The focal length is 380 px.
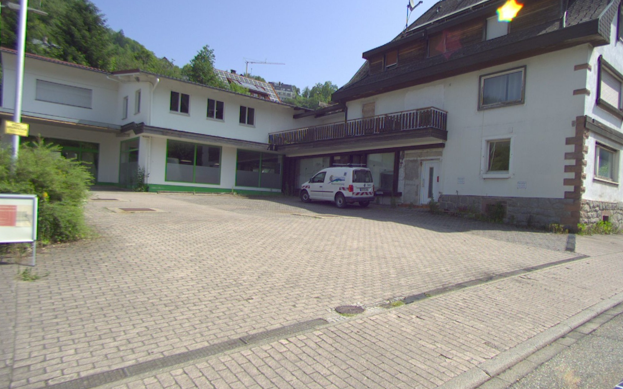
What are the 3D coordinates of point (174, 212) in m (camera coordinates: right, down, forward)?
(-4.14, 0.53, 11.63)

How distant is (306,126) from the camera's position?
92.1ft

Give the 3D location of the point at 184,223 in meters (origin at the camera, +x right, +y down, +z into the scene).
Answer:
(-3.17, 0.70, 9.62)

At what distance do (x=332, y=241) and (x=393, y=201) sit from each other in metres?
10.3

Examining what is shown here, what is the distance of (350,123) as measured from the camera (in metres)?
22.3

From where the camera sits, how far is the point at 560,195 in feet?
43.9

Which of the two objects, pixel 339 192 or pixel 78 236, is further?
pixel 339 192

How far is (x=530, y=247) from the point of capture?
967cm

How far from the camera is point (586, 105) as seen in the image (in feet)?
42.2

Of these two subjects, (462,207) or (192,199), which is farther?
(192,199)

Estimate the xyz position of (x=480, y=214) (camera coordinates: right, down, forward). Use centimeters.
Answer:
(681, 79, 1510)

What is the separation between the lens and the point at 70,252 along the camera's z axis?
6.22 meters

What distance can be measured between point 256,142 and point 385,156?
8.65 metres

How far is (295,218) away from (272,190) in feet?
45.8

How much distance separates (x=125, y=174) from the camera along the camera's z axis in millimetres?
24434

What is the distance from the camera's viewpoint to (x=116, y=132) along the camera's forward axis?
80.9 feet

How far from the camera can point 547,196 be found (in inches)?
540

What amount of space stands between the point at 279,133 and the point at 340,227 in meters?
17.2

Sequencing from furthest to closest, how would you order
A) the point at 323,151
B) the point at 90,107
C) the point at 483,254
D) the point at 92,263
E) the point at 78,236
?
1. the point at 90,107
2. the point at 323,151
3. the point at 483,254
4. the point at 78,236
5. the point at 92,263

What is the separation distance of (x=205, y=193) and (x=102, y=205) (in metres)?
9.95

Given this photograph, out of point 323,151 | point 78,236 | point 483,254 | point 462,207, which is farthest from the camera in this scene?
point 323,151

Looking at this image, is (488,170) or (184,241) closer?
(184,241)

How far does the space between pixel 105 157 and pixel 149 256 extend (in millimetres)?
23384
